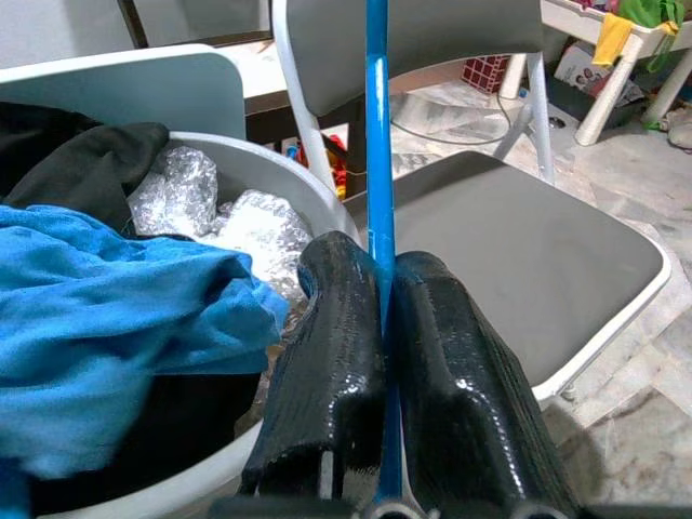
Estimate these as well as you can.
Operator: Which is closer: the surface at column 185, row 233, the surface at column 661, row 353?
Robot: surface at column 185, row 233
Operator: Using depth, how far is the surface at column 138, row 184 from the surface at column 102, row 359 in centimeters?
Robot: 18.1
Operator: Find the depth of the surface at column 205, row 239. In centimeters, please.
Robot: 34.5
Operator: Would you say the surface at column 610, row 32 or the surface at column 102, row 359 is farther from the camera?
Robot: surface at column 610, row 32
